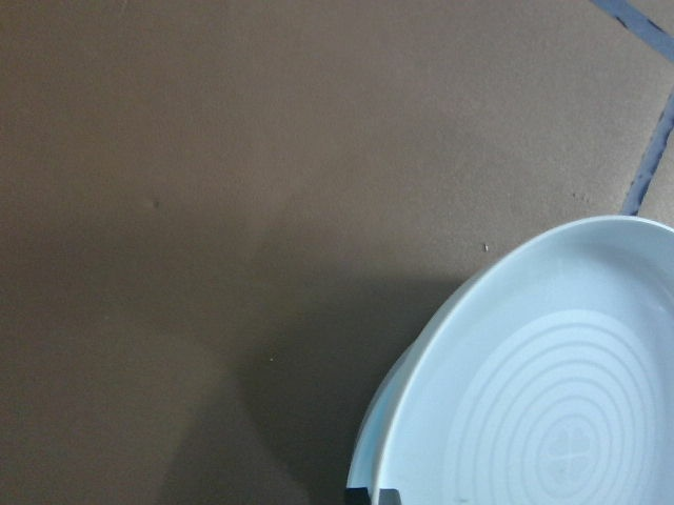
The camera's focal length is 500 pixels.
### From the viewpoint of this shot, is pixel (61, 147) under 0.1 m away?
No

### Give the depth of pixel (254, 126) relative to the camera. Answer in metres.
It's about 0.184 m away.

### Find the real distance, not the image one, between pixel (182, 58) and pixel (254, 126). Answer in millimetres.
I'd say 33 mm.

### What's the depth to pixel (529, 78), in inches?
About 8.4 in from the camera.

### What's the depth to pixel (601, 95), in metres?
The camera is 0.226 m from pixel (601, 95).

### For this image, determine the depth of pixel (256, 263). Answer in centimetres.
I'd say 19.1 cm.

